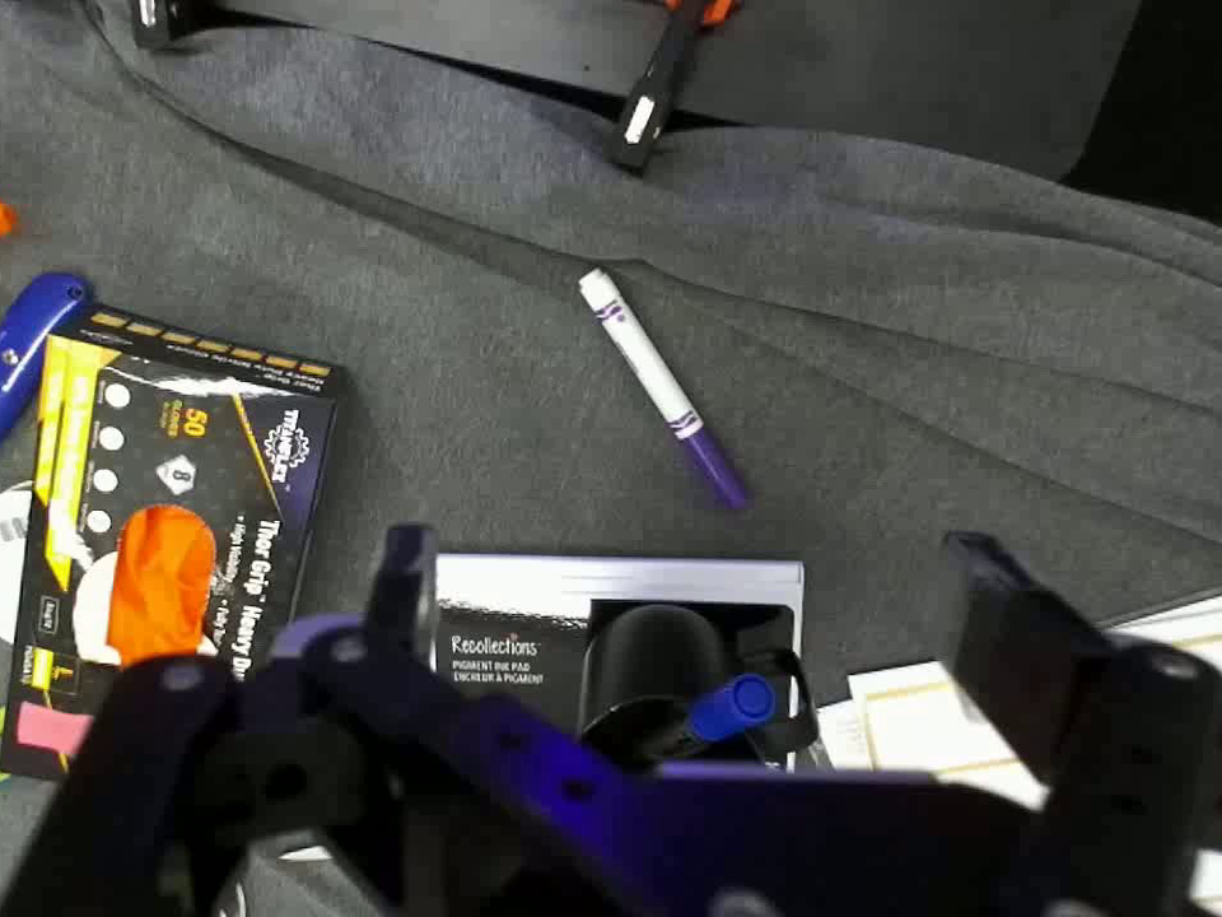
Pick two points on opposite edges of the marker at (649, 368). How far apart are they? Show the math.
True span ≈ 13.7 cm
Endpoints: (588, 274), (740, 507)
Span in pixels = √((740 − 588)² + (507 − 274)²) = 278 px
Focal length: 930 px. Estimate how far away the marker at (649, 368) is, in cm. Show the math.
Depth = focal length × true span / span in pixels = 930 × 13.7 / 278 = 45.8 cm
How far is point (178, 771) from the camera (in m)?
0.091
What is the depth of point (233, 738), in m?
0.106
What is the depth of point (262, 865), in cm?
57.7
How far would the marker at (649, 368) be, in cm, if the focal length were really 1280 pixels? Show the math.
Depth = focal length × true span / span in pixels = 1280 × 13.7 / 278 = 63.1 cm
